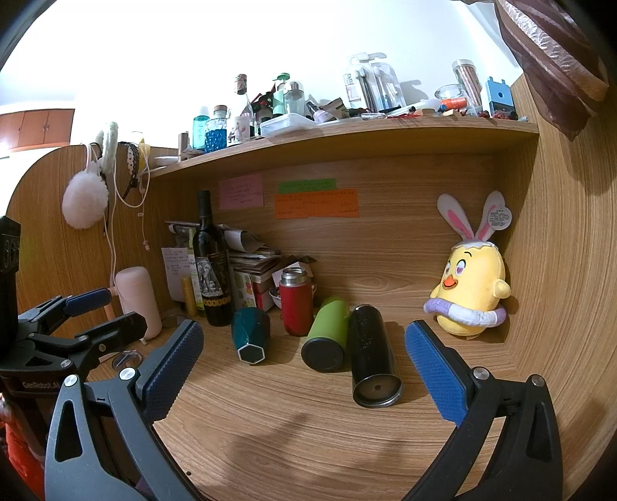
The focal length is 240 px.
(1) What's the as-the-crow-flies distance from the teal cup at (249,333) to the green cup at (328,333) in centimeters? Number only.
Solution: 12.7
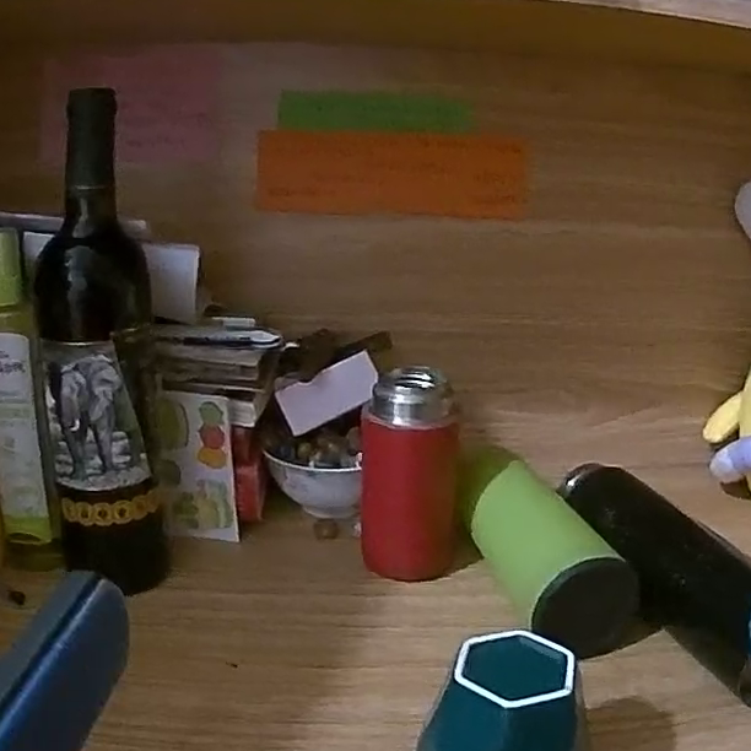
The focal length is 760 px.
(2) What's the as-the-crow-flies distance from the green bottle at (547,558) to the black bottle at (674,572) in centimeters? Number only.
Solution: 7.2
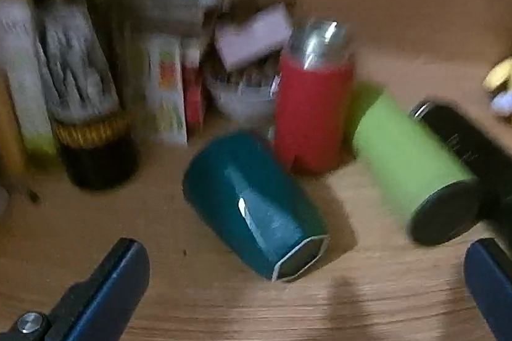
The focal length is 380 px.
(3) What's the as-the-crow-flies distance from the faceted teal cup at (260,205) to the upright red flask at (314,104) in centimeters? Number only.
Solution: 10.5
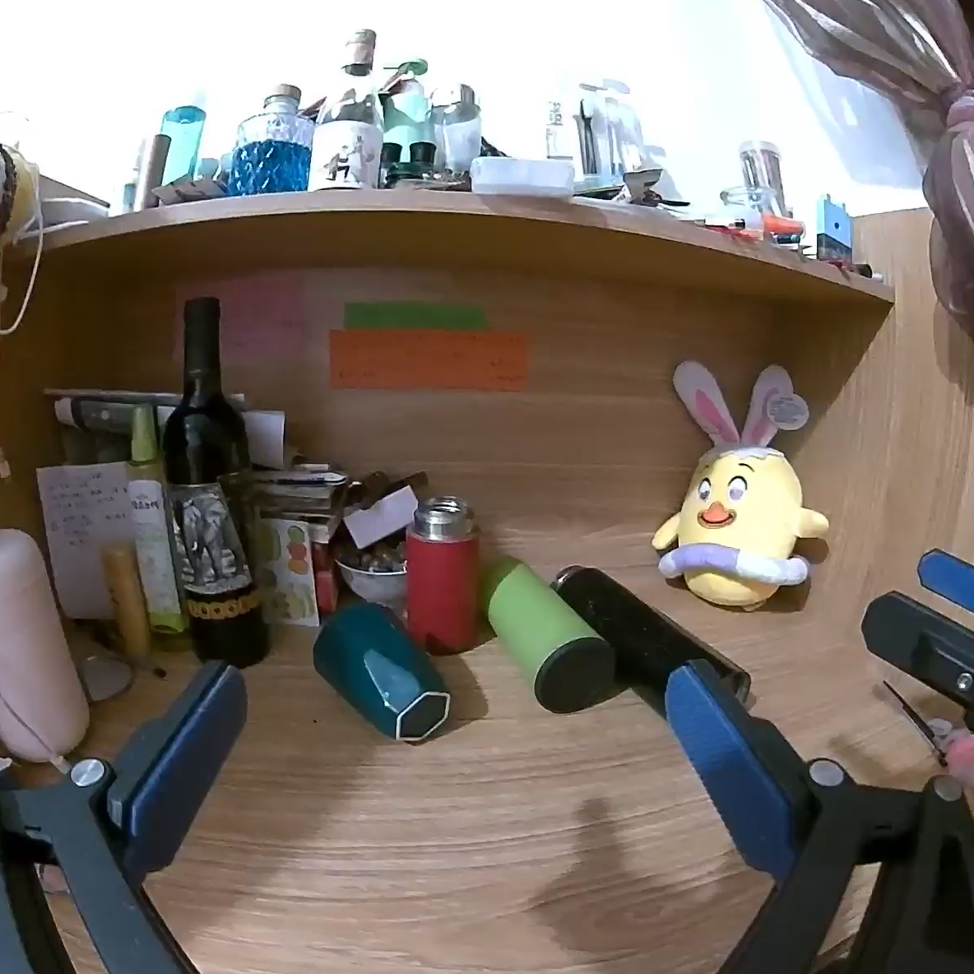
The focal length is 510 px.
(4) What's the as-the-crow-flies distance from the teal faceted cup at (380,677) to the cluttered shelf at (458,220) in centimeters? Number only.
Solution: 30.5
